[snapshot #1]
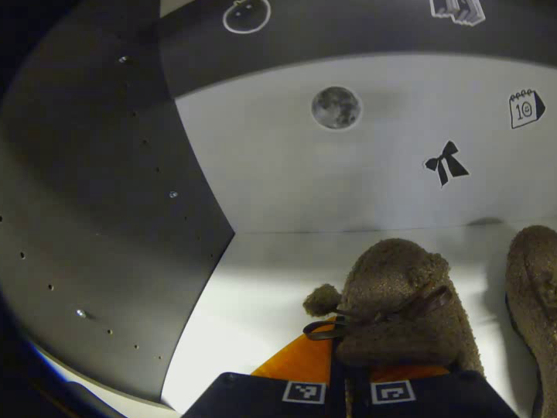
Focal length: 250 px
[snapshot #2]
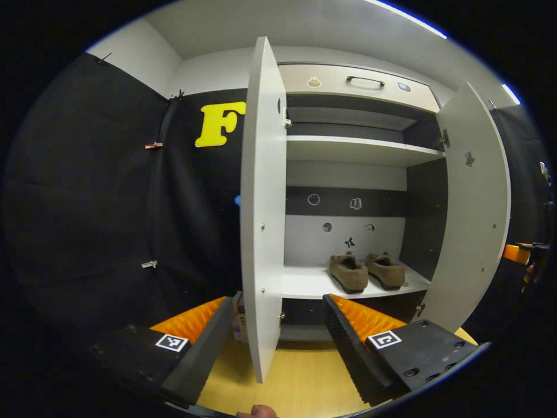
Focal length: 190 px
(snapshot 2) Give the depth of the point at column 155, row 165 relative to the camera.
87 centimetres from the camera.
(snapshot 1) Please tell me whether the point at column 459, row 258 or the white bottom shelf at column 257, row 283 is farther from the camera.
The white bottom shelf at column 257, row 283 is further.
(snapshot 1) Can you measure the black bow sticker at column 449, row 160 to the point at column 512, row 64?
Looks like 12 centimetres.
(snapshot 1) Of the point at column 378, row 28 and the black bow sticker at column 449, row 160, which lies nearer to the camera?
It's the point at column 378, row 28.
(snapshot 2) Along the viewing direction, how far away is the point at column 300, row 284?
The depth is 49 centimetres.
